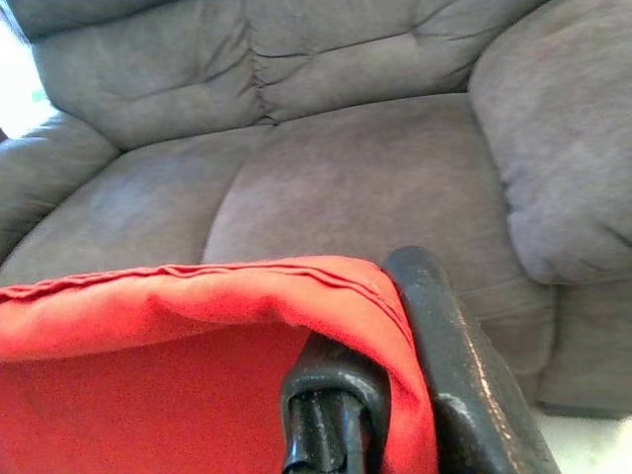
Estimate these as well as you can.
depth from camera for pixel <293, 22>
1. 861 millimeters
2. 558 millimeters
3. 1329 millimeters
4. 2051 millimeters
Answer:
1
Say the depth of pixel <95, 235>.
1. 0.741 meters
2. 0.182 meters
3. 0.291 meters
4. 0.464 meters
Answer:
1
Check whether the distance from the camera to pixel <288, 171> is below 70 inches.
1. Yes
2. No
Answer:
1
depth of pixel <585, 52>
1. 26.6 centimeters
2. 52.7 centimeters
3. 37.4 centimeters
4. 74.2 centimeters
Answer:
2
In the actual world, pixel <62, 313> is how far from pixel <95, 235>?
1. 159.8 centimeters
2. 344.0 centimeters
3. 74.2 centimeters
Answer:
3
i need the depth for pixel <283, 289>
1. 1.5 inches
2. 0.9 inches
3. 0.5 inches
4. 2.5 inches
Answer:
4
